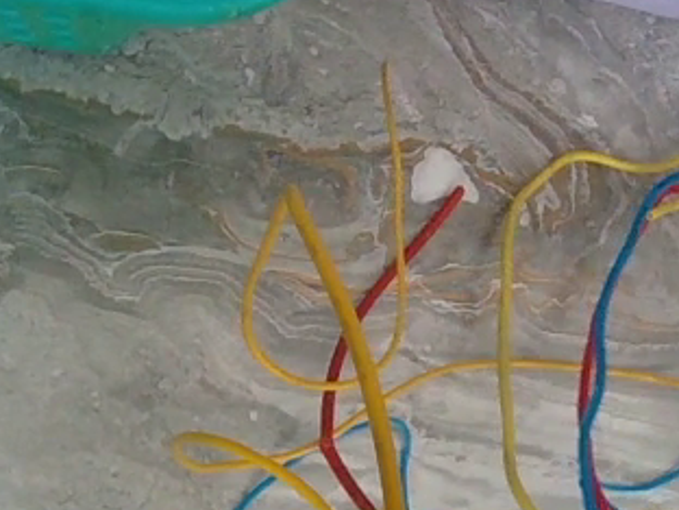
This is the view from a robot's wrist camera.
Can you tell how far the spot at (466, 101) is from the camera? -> approx. 26.5 centimetres
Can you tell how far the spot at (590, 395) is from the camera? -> approx. 25.6 centimetres
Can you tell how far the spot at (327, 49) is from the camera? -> approx. 25.7 centimetres
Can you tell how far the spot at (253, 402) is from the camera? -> approx. 23.1 centimetres
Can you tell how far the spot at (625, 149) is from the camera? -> approx. 27.7 centimetres
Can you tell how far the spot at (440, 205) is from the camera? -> approx. 25.6 centimetres
